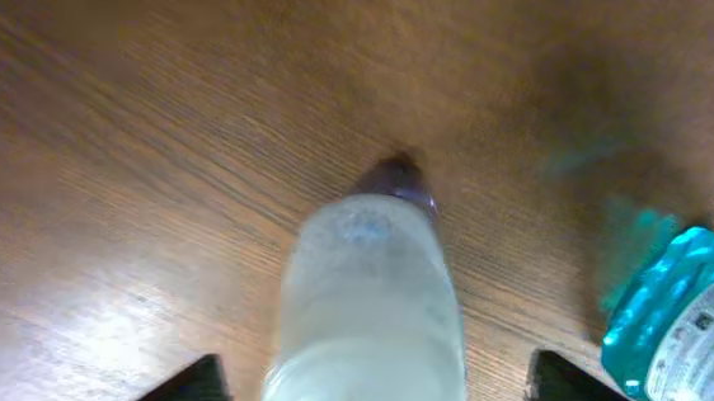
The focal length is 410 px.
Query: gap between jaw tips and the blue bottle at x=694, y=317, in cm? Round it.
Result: About 13 cm
